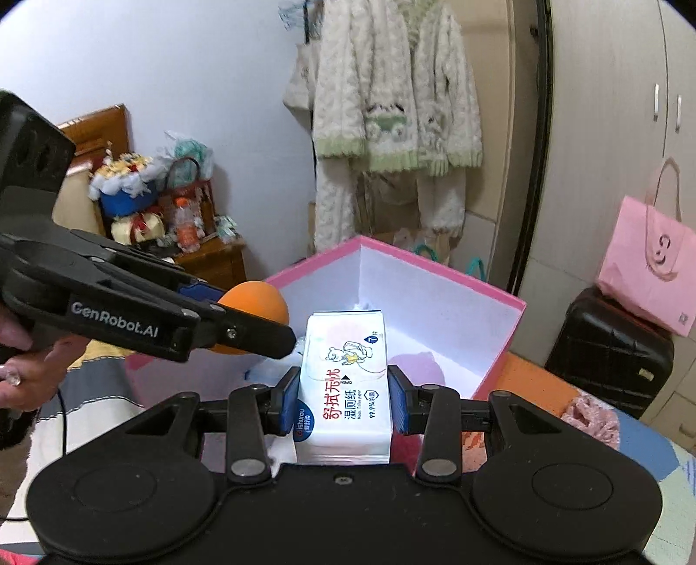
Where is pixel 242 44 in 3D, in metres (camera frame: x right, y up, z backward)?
(-0.394, 1.016, -0.935)

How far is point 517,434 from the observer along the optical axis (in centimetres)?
6.3

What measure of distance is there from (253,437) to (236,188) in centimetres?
137.6

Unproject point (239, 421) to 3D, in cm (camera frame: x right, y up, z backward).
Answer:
(-2.7, -3.1, -7.8)

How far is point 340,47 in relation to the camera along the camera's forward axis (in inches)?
24.62

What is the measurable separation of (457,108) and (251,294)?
0.976 m

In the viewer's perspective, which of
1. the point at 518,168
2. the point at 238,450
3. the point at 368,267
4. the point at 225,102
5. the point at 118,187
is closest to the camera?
the point at 238,450

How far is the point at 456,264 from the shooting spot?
50.96 inches

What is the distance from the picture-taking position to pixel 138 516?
3.6 centimetres

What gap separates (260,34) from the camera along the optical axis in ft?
3.095

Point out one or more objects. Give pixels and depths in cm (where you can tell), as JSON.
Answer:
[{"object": "orange sponge", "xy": [256, 300], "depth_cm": 17.2}, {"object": "patchwork cover", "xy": [652, 452]}, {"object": "white wet-wipe pack", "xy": [343, 383], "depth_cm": 13.7}, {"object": "fleecy robe", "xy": [391, 113], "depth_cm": 75.0}]

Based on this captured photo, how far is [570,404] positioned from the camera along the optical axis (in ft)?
0.838

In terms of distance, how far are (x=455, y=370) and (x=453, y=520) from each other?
0.322 m

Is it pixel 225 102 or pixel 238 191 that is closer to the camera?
pixel 225 102

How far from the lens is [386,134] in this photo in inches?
30.89

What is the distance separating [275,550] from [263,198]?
57.41 inches

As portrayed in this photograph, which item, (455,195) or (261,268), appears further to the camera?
(261,268)

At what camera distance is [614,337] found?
58.4 centimetres
